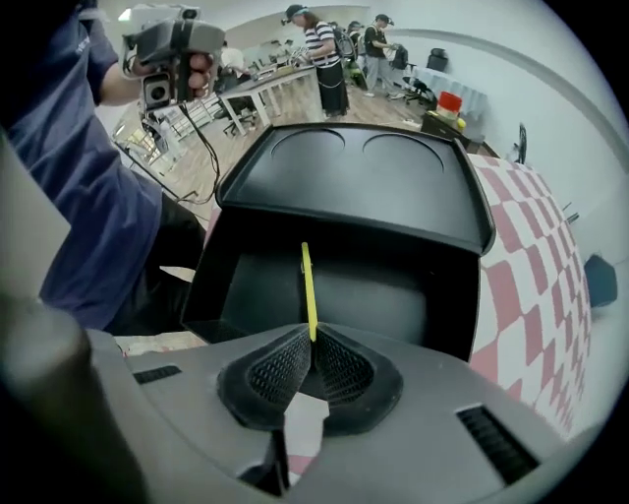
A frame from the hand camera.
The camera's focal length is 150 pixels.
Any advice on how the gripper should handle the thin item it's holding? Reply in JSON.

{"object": "thin yellow item", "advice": "keep a light, steady grip and lower it gently before letting go"}

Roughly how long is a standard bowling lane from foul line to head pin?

It's about 18.3 m (60 feet) from the foul line to the head pin.

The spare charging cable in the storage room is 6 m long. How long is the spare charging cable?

The spare charging cable is 6 m long.

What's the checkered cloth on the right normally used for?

covering a table

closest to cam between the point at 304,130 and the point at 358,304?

the point at 358,304

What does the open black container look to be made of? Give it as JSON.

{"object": "open black container", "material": "plastic, by the look of it"}

